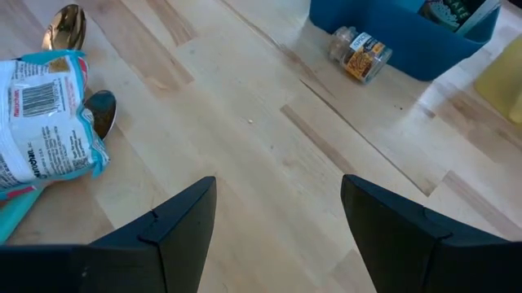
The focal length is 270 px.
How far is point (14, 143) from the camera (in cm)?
17.4
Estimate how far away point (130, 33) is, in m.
0.292
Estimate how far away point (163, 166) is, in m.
0.231
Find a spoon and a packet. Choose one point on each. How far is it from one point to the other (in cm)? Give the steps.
Spoon: at (64, 37), depth ≈ 25.5 cm
Packet: at (53, 150), depth ≈ 18.3 cm
Difference in the image plane ≈ 11.9 cm
Depth difference = 25.5 − 18.3 = 7.2 cm
Total distance = √(difference in the image plane² + depth difference²) = √(11.9² + 7.2²) = 13.9 cm
